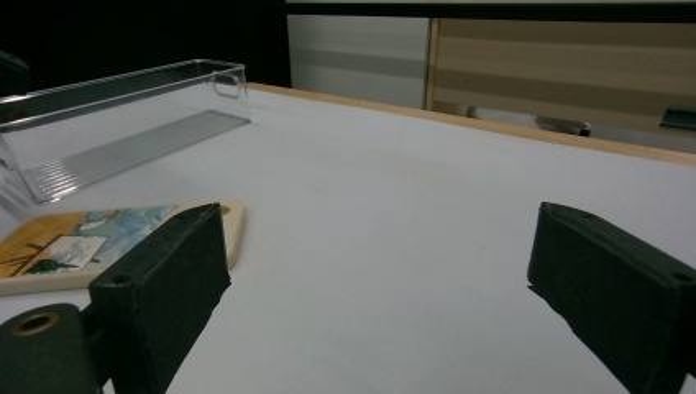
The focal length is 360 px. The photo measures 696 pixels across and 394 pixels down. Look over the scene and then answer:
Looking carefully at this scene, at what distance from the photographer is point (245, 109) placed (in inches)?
18.51

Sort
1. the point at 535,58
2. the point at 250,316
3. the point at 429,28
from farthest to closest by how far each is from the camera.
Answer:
the point at 429,28
the point at 535,58
the point at 250,316

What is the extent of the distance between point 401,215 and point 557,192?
0.142 m

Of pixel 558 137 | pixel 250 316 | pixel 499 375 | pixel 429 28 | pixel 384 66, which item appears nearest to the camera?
pixel 499 375

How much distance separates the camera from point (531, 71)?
1307mm

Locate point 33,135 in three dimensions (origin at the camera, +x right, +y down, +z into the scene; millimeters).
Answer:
(-265, -52, 300)

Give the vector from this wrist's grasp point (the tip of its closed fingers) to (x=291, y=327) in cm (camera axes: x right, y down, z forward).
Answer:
(-3.9, 6.5, 8.3)

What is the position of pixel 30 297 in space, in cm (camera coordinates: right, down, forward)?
(-19.2, 6.1, 21.5)

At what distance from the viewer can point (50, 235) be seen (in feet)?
0.820

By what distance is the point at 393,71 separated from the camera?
155.9 cm

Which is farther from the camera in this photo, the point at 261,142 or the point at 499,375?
the point at 261,142

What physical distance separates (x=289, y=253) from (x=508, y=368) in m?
0.147

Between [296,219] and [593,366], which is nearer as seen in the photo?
[593,366]

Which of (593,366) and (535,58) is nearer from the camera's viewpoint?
(593,366)

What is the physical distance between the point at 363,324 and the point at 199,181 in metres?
0.226

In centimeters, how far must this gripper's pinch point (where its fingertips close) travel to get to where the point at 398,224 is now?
16.6

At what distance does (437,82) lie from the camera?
151.9cm

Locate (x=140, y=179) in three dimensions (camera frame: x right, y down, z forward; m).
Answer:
(-0.203, -0.017, 0.349)

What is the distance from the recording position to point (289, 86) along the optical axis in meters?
1.728

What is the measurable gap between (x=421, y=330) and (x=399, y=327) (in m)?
0.011

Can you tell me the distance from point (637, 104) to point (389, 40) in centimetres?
92.3

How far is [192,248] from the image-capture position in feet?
0.256

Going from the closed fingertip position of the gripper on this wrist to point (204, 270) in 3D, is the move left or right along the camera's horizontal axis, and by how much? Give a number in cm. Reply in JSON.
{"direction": "left", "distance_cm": 4.2}

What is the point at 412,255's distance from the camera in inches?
9.60

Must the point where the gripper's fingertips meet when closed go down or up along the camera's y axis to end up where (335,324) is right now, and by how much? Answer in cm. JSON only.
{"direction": "down", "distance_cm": 6.4}

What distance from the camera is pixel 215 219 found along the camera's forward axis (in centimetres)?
8.9

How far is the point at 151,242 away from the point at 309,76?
1.859 m
